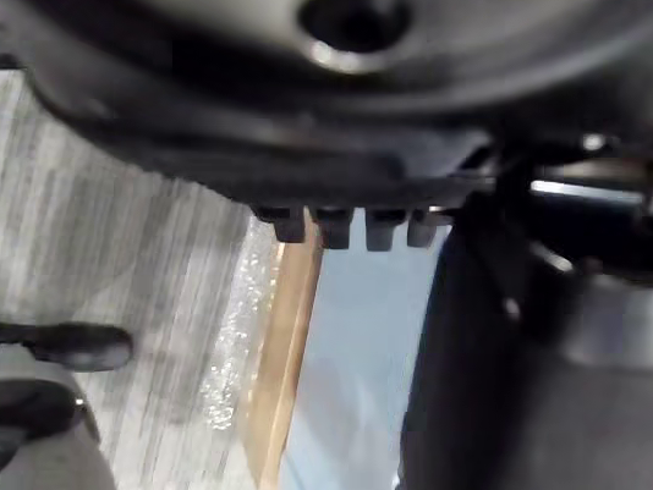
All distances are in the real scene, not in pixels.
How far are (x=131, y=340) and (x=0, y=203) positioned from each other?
25.5cm

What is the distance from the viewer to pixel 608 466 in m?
0.041

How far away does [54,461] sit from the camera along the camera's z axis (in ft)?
0.798

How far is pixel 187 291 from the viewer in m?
0.645

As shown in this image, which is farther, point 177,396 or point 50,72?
point 177,396

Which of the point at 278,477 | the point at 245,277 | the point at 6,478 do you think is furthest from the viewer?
the point at 245,277

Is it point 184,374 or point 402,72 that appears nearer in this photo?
point 402,72

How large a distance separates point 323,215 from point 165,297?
0.595 meters

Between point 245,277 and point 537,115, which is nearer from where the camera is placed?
point 537,115

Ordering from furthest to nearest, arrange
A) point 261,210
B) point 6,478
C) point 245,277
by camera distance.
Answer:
point 245,277
point 6,478
point 261,210

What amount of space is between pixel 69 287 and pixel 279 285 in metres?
0.307

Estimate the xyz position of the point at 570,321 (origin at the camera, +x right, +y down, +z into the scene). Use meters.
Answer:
(0.028, 0.009, 0.038)

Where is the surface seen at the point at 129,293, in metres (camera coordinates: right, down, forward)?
(-0.312, 0.081, 0.614)

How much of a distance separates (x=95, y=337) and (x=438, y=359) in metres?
0.644

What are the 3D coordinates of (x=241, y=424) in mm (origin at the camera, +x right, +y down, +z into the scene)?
(-167, 357, 715)

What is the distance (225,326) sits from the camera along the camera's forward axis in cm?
67.6

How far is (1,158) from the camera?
21.51 inches

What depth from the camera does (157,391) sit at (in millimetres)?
648

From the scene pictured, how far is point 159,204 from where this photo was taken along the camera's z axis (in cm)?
61.5

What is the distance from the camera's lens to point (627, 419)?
3.9 centimetres

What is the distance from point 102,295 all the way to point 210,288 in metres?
0.156

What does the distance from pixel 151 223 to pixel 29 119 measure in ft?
0.643

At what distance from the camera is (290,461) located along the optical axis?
0.493 m
